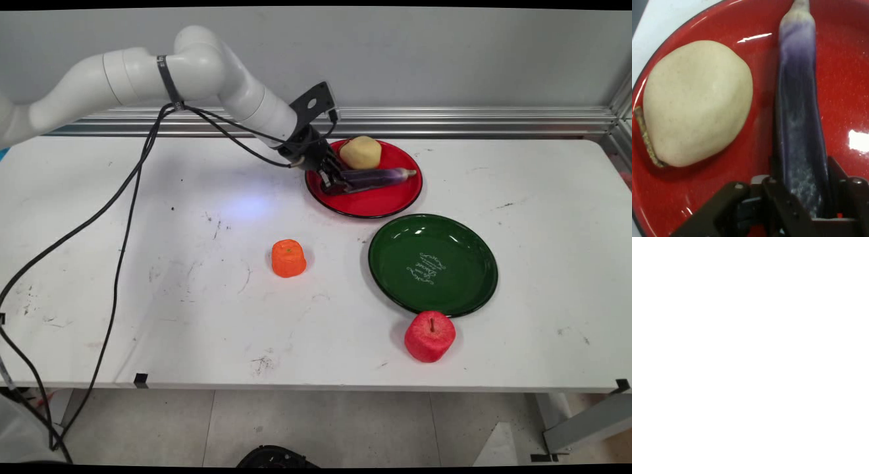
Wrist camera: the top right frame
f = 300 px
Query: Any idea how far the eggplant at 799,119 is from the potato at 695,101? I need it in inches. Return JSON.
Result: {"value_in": 2.6}
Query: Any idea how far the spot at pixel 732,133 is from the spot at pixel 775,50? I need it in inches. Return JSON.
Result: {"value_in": 3.8}
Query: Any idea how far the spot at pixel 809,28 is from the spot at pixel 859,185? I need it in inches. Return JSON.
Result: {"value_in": 5.5}
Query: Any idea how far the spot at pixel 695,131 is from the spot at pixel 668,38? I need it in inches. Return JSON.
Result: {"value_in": 3.9}
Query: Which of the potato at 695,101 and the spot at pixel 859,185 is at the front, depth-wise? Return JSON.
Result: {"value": "spot at pixel 859,185"}
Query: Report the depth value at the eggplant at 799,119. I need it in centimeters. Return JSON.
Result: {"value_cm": 18.8}
